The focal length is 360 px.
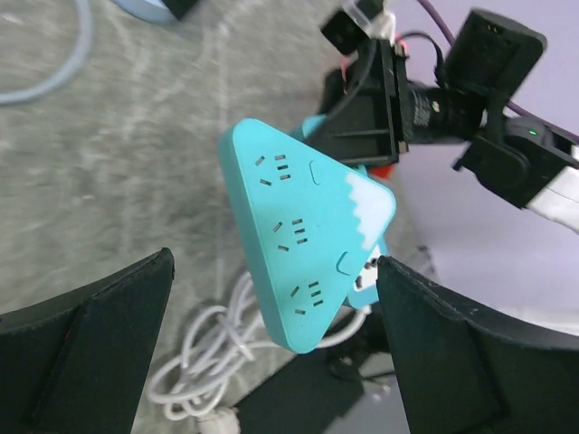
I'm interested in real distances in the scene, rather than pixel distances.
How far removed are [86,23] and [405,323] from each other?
15.31 inches

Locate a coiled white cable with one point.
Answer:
(208, 352)

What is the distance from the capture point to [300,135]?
276 mm

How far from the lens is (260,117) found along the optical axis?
1.575 ft

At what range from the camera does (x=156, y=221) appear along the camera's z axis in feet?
1.169

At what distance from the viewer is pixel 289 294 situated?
0.737ft

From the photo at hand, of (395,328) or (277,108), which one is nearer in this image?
(395,328)

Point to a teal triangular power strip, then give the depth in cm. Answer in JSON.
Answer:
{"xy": [304, 244], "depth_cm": 23.1}

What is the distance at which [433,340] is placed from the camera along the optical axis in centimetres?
9.1

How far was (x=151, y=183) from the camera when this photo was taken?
0.359 meters

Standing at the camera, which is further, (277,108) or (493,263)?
(493,263)

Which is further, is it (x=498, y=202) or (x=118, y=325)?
(x=498, y=202)

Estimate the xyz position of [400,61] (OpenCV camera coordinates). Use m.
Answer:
(0.092, -0.130, 0.288)

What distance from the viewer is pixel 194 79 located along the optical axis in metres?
0.413

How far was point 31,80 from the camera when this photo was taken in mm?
296

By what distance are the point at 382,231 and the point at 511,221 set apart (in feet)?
1.718

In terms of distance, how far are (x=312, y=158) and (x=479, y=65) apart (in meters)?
0.177

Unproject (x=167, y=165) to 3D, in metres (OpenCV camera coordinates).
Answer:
(-0.128, -0.058, 0.375)

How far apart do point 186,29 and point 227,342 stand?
0.367 metres
